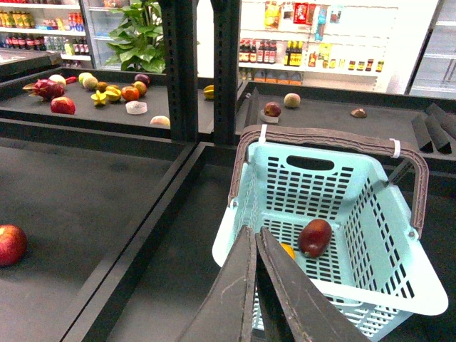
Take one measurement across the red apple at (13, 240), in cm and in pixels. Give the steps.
Physical span ≈ 7.9 cm
Edges: (13, 224), (13, 263)
Span in the image = 263 - 224 = 39 px
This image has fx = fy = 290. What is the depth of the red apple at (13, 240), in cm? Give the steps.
Distance from the camera = focal length * physical span / span in the image = 290 * 7.9 / 39 = 58.7 cm
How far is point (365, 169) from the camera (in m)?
0.61
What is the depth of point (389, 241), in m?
0.46
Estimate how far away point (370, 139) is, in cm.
42.4
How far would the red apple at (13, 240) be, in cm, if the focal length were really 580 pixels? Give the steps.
Distance from the camera = focal length * physical span / span in the image = 580 * 7.9 / 39 = 117.5 cm
